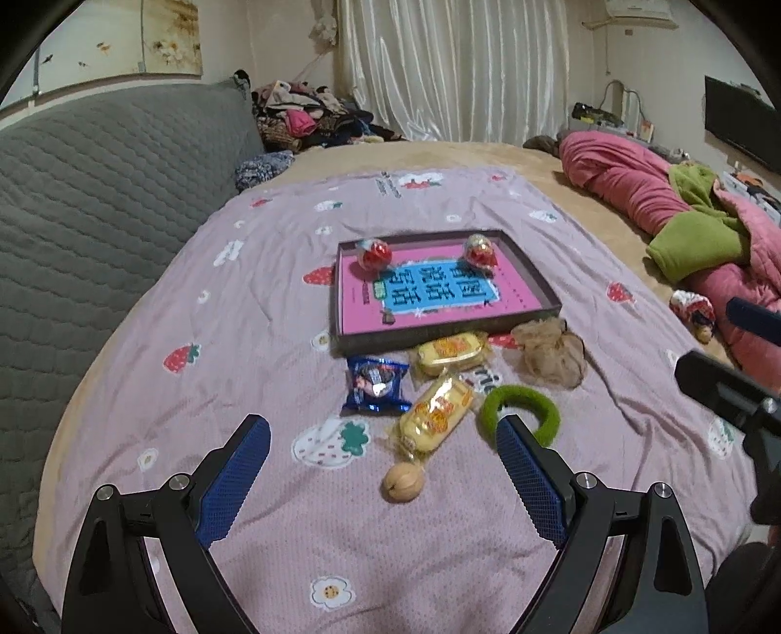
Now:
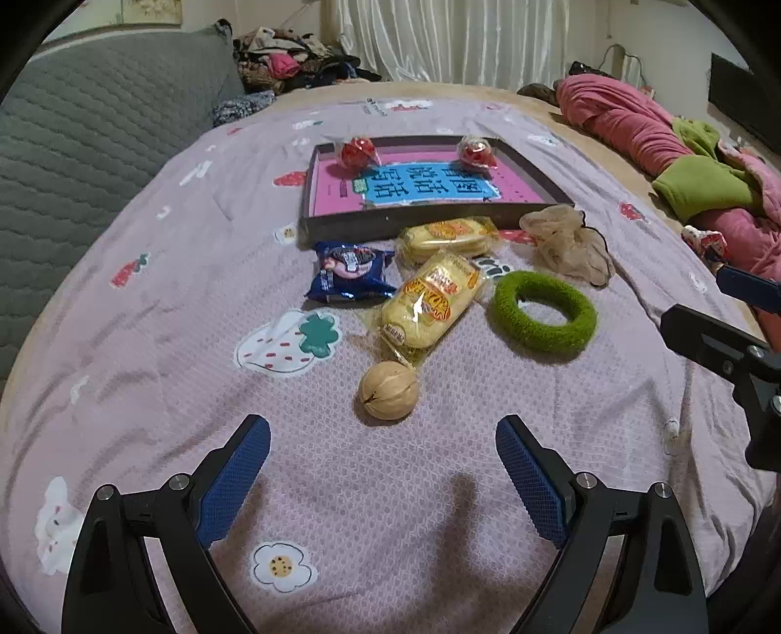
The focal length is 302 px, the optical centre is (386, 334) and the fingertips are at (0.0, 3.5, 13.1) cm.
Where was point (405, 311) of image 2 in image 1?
[416, 428]
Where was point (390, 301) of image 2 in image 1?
[405, 417]
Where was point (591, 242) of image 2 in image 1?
[569, 347]
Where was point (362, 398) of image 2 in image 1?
[386, 487]
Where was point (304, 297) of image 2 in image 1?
[341, 407]
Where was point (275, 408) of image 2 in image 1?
[325, 490]
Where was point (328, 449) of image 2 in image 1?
[364, 518]
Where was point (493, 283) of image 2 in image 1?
[483, 394]
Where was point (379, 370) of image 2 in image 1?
[398, 470]
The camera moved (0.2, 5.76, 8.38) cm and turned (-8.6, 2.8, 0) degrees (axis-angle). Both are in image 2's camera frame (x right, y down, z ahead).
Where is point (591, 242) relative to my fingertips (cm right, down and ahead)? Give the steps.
In image 1: (569, 347)
Lens distortion: too large to triangulate
Depth ≈ 22.7 cm
Right of the camera ≈ 19.5 cm
Down from the camera ≈ -8.7 cm
From the fingertips = (right, down, depth) − fingertips = (19.5, -8.7, 22.7) − (0.0, 3.5, 13.1) = (19.5, -12.2, 9.6) cm
Would the fingertips close on that exact spot? no
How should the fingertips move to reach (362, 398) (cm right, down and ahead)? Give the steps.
In image 1: (386, 487)
Lens distortion: too large to triangulate
Depth ≈ 16.4 cm
Right of the camera = (x − centre x) × depth / focal length = (362 − 386) × 16.4 / 302 = -1.3 cm
Down from the camera = (y − centre y) × depth / focal length = (398 − 334) × 16.4 / 302 = 3.5 cm
From the fingertips = (right, down, depth) − fingertips = (-1.3, 3.5, 16.4) − (0.0, 3.5, 13.1) = (-1.3, 0.0, 3.3) cm
Would the fingertips close on that exact spot? no
